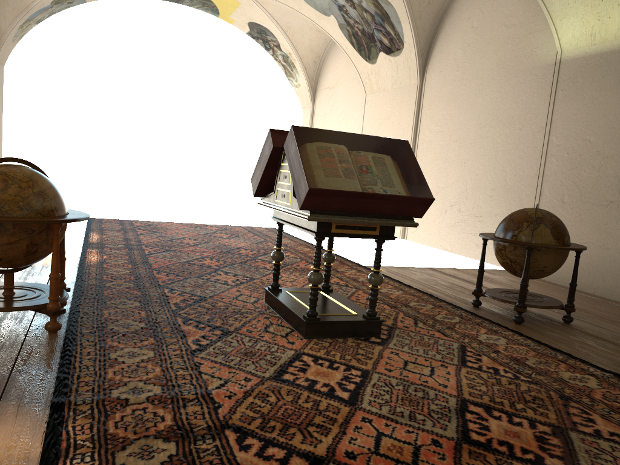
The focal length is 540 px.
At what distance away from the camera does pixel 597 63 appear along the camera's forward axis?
910 cm

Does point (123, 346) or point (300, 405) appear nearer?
point (300, 405)

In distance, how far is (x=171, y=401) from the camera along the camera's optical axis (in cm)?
343

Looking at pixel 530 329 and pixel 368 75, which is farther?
pixel 368 75

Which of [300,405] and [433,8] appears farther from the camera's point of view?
[433,8]

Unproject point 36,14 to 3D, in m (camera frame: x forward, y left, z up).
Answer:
(17.91, 9.14, 7.62)

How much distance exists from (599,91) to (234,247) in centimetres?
694

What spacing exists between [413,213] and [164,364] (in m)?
2.58

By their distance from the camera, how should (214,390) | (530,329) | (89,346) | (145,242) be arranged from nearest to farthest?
1. (214,390)
2. (89,346)
3. (530,329)
4. (145,242)

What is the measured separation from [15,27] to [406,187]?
17485mm

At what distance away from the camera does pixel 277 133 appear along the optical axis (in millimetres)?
5570

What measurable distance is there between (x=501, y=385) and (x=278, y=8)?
16924 millimetres

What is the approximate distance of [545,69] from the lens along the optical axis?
405 inches

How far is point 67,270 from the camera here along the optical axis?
6966 mm

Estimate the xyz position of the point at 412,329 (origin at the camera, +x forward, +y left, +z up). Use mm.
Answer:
(5671, -1084, -907)

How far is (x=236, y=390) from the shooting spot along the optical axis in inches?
145

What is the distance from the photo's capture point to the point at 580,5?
30.1ft

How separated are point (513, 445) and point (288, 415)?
1.39 metres

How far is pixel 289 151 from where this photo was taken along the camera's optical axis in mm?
4967

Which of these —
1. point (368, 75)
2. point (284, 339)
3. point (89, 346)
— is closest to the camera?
point (89, 346)

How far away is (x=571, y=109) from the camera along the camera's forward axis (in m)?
9.57

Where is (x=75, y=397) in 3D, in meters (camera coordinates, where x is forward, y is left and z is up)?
(3.35, 1.46, -0.96)

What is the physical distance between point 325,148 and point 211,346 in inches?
79.6
